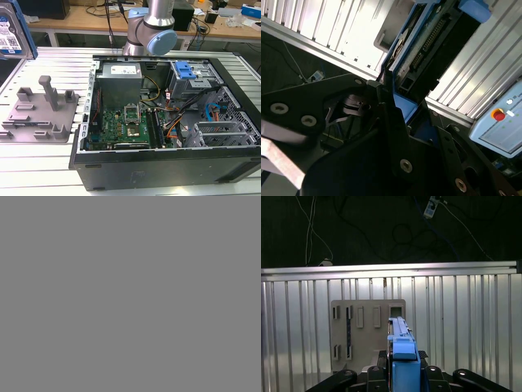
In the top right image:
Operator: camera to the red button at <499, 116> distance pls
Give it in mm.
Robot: 487 mm.
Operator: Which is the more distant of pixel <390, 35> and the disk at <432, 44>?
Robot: Pixel <390, 35>.
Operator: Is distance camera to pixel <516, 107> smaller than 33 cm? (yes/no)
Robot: No.
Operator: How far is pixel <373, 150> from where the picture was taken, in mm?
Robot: 73 mm.
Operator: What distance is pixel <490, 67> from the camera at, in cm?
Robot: 46.1 cm.
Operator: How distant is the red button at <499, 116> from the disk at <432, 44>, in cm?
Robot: 50.0 cm.
